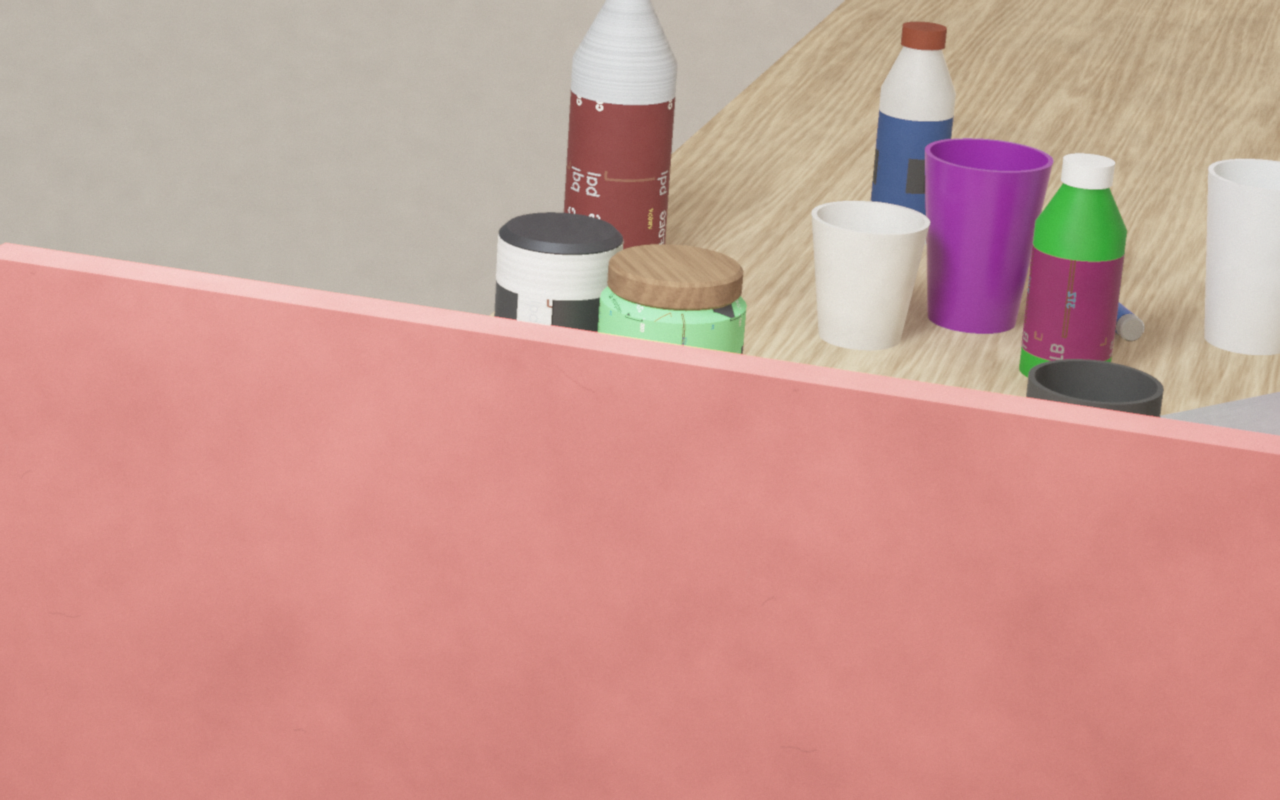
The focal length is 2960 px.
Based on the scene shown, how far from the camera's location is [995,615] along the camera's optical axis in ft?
3.596

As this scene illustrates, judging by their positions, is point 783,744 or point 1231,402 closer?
point 783,744

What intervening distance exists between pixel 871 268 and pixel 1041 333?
0.108m

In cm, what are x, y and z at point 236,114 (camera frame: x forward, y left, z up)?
(477.4, 65.0, 46.0)

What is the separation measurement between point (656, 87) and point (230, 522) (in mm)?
724

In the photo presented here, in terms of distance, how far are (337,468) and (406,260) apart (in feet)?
9.689

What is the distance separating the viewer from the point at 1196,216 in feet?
6.953

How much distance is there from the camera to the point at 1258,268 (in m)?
1.802

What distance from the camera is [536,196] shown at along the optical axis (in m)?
4.435

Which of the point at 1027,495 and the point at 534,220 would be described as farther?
the point at 534,220

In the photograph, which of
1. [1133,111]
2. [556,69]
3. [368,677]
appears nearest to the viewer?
[368,677]

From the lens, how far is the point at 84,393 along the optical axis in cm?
117.3

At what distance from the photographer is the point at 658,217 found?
1869 millimetres

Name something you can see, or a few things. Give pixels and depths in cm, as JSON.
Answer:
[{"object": "bottle", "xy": [912, 116], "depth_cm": 197.5}]

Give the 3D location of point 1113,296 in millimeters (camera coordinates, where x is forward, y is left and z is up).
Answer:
(1736, -278, 61)

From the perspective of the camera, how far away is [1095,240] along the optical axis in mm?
1715

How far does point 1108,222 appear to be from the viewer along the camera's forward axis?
1720mm

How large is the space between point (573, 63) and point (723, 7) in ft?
13.060
